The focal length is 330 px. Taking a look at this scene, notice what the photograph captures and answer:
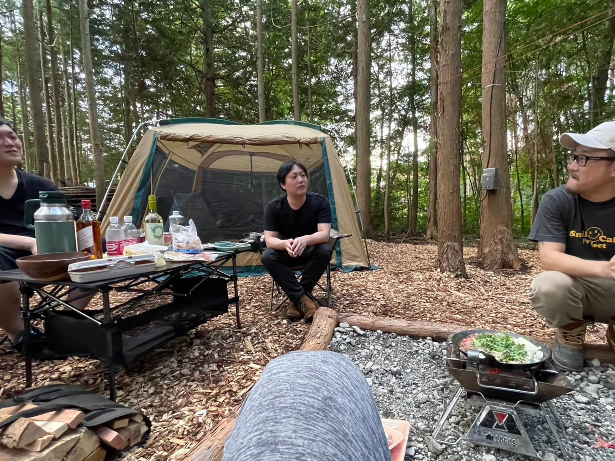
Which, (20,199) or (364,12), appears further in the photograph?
(364,12)

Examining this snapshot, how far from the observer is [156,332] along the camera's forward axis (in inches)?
77.9

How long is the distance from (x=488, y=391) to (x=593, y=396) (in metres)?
0.72

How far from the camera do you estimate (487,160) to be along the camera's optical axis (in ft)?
12.8

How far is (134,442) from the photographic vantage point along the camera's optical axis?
134cm

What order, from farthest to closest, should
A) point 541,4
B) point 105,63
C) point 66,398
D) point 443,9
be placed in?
point 105,63, point 541,4, point 443,9, point 66,398

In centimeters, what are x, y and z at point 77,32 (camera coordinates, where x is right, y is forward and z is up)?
(-610, 978, 531)

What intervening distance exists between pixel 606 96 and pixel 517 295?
247 inches

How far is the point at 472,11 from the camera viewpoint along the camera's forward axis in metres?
7.56

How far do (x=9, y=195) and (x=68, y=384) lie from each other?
1311 mm

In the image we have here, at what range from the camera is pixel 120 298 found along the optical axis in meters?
3.73

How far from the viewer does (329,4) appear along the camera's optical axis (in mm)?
9993

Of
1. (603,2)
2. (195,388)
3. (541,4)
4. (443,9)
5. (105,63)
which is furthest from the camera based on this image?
(105,63)

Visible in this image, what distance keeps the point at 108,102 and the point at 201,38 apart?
4.33 meters

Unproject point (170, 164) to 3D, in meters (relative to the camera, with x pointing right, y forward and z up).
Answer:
(-1.55, 4.02, 0.75)

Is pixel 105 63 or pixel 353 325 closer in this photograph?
pixel 353 325

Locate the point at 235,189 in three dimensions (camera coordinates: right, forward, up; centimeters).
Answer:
(-87, 425, 50)

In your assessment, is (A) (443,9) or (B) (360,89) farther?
(B) (360,89)

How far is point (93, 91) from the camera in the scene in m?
6.58

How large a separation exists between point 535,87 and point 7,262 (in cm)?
892

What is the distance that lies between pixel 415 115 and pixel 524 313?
27.9 ft

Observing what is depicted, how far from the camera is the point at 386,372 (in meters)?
1.74

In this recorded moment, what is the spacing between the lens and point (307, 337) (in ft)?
6.83
